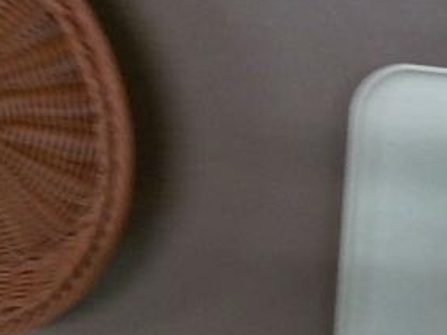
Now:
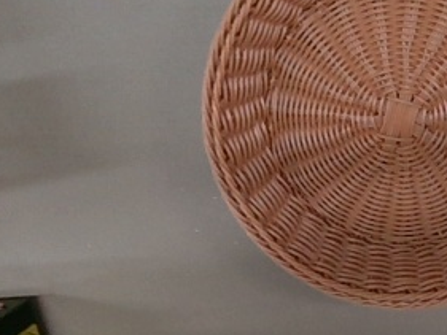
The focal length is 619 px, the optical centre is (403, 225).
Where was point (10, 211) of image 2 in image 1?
out of view
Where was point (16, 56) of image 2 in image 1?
out of view
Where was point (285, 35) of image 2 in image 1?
out of view
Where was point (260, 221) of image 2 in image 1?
out of view
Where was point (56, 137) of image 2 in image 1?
out of view
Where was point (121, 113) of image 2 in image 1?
out of view
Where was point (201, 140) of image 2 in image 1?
out of view
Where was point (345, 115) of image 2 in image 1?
out of view
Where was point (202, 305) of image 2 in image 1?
out of view
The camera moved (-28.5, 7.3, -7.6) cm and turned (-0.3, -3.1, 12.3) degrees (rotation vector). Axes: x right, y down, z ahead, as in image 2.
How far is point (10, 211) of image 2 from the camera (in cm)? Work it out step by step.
Same point in image 1: out of view, so can't triangulate
Depth ≈ 55.5 cm
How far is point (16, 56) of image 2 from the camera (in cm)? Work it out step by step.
Same point in image 1: out of view, so can't triangulate
Depth ≈ 50.9 cm
